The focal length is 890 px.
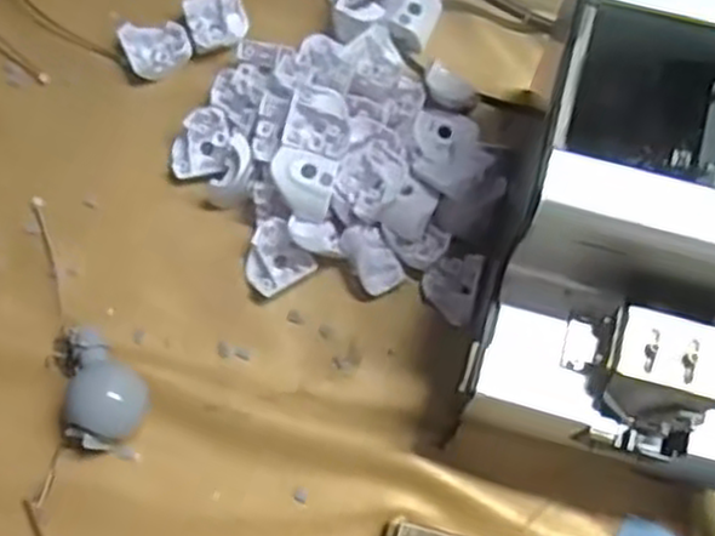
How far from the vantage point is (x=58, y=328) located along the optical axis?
1.413 feet

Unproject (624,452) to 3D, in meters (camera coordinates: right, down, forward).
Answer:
(0.107, 0.074, 0.356)

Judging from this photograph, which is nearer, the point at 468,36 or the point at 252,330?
the point at 252,330

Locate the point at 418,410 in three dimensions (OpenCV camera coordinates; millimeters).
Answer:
(29, 68, 421)

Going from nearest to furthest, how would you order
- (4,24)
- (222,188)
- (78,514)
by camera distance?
(78,514)
(222,188)
(4,24)

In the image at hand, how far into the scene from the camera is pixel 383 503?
40.5 centimetres

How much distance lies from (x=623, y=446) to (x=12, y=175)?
1.076 feet

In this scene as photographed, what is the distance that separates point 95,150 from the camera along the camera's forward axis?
464 millimetres

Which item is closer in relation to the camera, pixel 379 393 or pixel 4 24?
pixel 379 393

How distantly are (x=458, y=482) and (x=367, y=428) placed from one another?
0.049m

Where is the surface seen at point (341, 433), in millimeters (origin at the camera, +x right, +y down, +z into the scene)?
(-8, 78, 417)

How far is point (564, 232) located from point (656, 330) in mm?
54

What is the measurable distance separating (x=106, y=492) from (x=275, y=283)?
0.126m

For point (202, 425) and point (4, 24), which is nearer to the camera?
point (202, 425)

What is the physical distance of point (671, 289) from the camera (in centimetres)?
35.2

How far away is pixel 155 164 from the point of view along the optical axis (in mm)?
461

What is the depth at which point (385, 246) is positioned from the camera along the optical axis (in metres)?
0.445

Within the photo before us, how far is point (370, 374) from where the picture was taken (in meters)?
0.429

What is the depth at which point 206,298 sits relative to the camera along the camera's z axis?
44.1 centimetres

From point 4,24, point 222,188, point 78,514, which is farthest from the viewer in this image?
point 4,24

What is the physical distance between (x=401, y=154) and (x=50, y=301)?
18.7cm

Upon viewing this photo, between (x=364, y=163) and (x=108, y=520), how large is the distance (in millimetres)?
206

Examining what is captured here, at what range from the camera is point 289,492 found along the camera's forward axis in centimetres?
40.8
